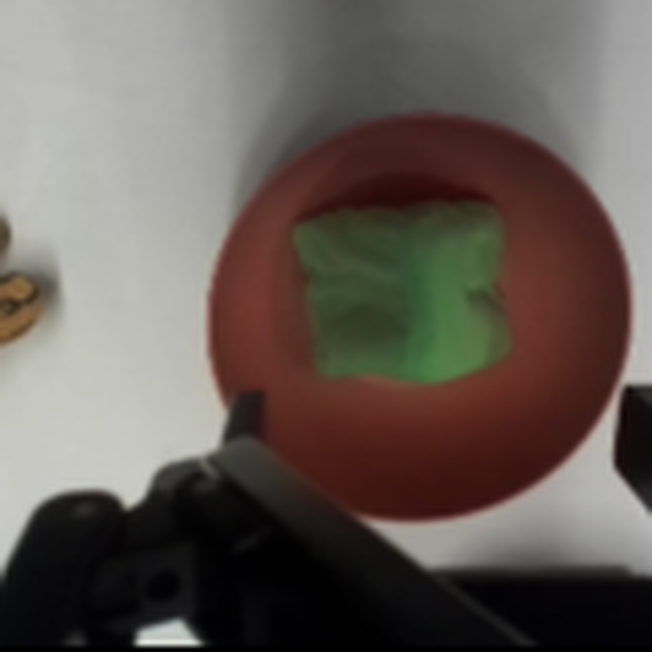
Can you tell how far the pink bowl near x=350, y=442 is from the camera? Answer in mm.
318 mm
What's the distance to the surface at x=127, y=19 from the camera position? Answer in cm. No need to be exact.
29 cm
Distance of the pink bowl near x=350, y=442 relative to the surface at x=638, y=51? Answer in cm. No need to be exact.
23 cm
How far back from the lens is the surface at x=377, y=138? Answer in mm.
271 mm
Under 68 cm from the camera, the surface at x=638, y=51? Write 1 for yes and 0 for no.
1
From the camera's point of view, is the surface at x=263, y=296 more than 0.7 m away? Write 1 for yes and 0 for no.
0
